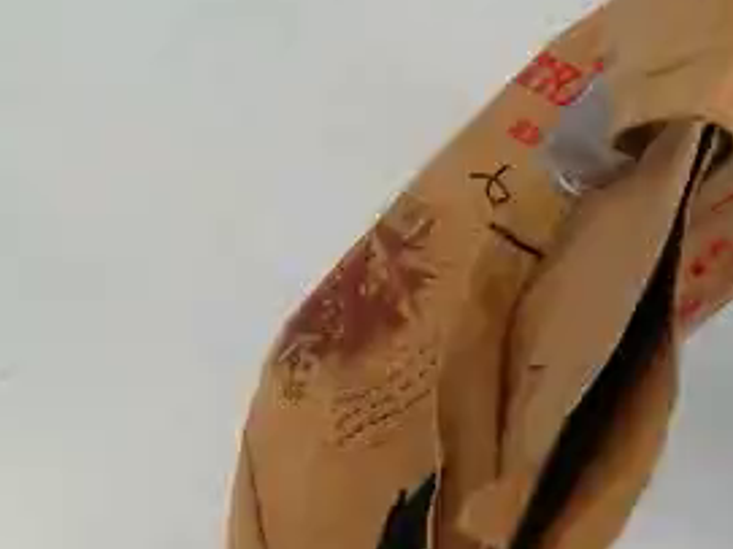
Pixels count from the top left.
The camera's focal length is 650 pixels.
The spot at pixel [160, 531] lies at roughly 35.9 inches from the camera.
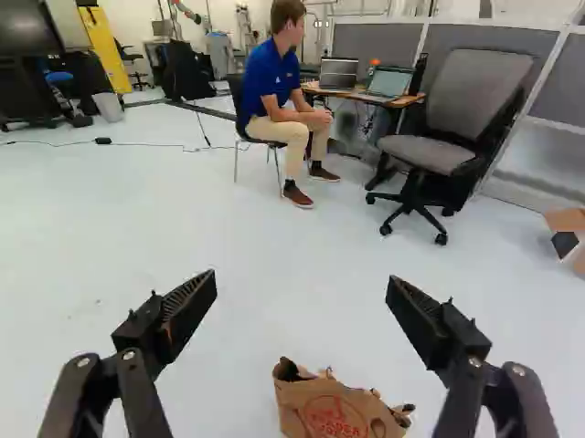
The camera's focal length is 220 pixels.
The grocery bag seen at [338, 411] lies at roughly 22.4 inches from the camera.
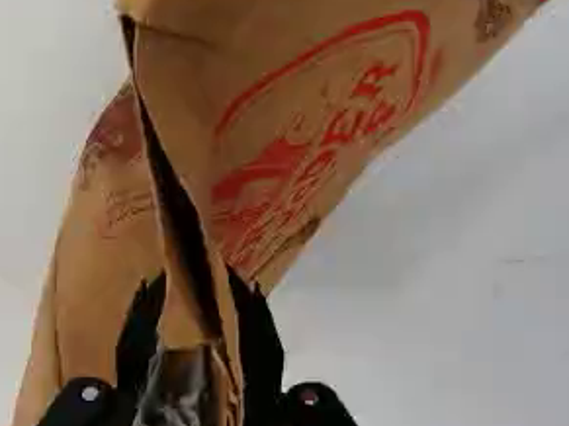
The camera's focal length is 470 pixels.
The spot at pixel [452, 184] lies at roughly 16.5 inches from the camera.
